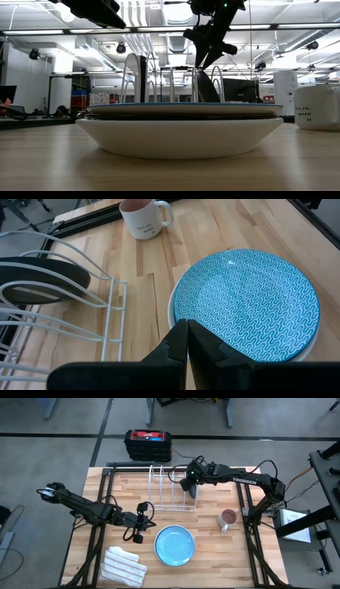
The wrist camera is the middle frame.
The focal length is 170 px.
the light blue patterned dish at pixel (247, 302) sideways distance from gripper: Right 11.5 cm
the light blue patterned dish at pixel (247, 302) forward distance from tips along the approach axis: 16.9 cm
